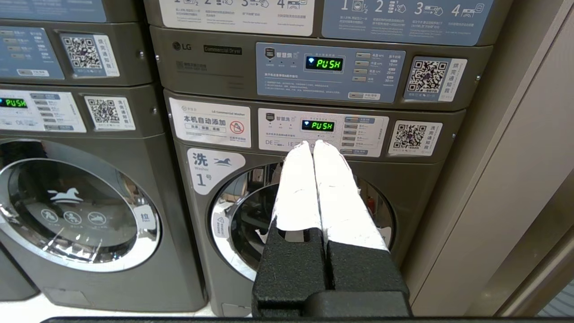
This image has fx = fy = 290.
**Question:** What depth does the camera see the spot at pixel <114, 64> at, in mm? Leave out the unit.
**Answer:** 635

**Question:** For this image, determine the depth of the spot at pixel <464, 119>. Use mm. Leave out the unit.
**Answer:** 697

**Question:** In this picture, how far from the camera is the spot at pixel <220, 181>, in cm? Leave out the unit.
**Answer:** 77.5

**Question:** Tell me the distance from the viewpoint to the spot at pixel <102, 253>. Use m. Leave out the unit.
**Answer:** 1.013

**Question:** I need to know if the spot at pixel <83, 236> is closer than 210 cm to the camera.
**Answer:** yes

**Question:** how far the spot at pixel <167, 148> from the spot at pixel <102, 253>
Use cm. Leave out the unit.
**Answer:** 52.4

